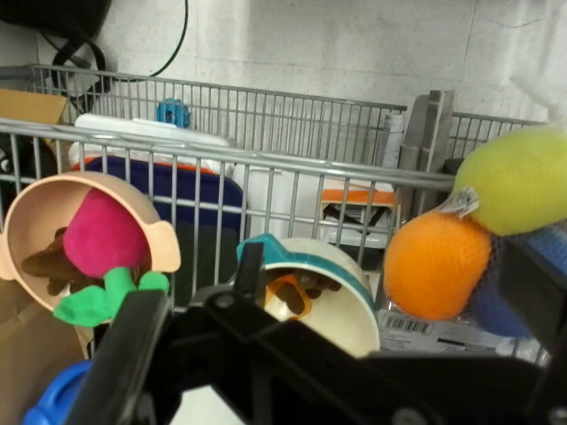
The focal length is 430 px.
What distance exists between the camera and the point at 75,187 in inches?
13.90

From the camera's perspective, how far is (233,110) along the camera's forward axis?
102.5cm

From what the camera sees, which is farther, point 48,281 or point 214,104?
point 214,104

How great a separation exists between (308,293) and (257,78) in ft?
2.685

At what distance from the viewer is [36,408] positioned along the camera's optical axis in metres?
0.350

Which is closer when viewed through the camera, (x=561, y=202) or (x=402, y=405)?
(x=402, y=405)

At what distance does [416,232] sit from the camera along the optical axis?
0.296 metres

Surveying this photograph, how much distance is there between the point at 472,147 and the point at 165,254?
2.606ft

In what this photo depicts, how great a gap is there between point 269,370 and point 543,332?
9.1cm

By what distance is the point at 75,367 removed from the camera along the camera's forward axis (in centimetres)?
37.7

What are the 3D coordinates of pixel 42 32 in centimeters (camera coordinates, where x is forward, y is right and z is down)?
(108.4, -58.3, -43.8)

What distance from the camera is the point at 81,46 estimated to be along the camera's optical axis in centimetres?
103.2

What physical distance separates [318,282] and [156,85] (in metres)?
0.902

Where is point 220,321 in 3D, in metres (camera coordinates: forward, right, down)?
(0.107, -0.015, 0.027)

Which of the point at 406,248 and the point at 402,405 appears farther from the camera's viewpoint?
the point at 406,248

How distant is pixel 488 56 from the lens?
94.9 centimetres

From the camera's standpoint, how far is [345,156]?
1009mm

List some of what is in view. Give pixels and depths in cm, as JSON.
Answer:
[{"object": "pink bowl", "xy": [43, 217], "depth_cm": 36.3}]
